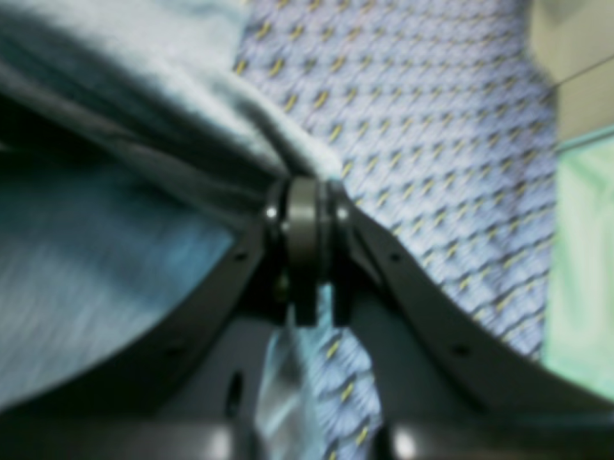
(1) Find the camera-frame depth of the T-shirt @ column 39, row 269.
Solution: 6.3in
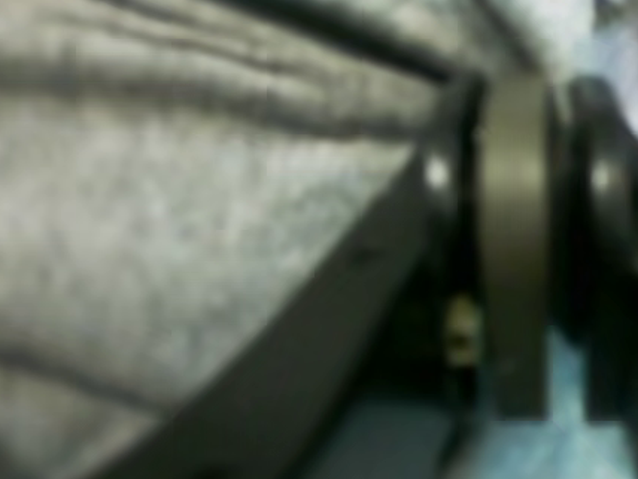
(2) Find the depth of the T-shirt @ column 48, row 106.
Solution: 4.4in
